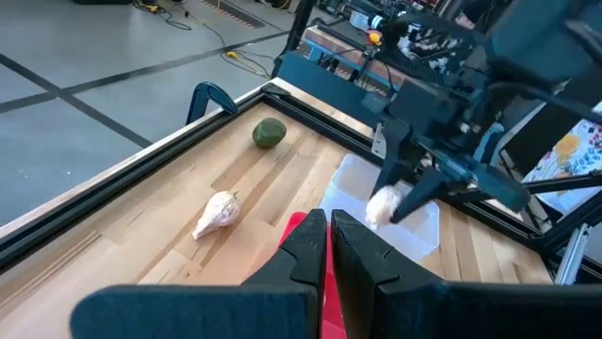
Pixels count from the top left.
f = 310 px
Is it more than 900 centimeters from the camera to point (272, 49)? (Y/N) N
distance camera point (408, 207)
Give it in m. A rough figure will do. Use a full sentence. The camera is separated from point (408, 207) by 0.30 meters.
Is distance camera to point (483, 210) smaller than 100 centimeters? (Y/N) Y
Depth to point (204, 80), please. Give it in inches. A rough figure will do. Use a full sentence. The range from the camera to point (204, 80) is 103 inches.
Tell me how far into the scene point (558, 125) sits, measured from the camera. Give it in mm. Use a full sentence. Along the camera's viewing axis, point (558, 125) is 3251 millimeters out.
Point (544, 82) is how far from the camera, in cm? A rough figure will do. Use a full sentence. In camera coordinates, point (544, 82) has a depth of 21 centimeters.
